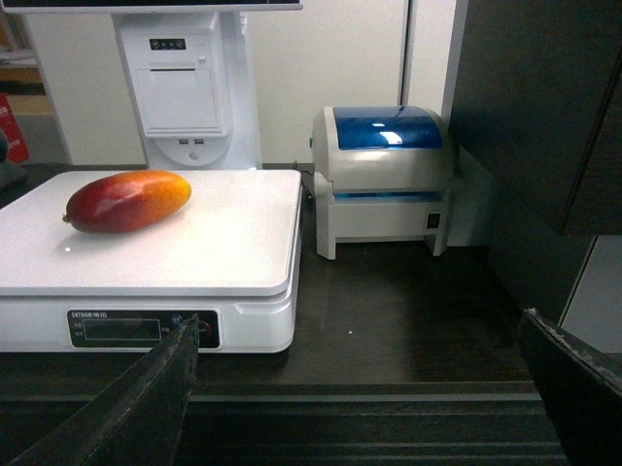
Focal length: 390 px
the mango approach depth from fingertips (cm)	26.9
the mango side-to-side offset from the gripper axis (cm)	left by 19.6
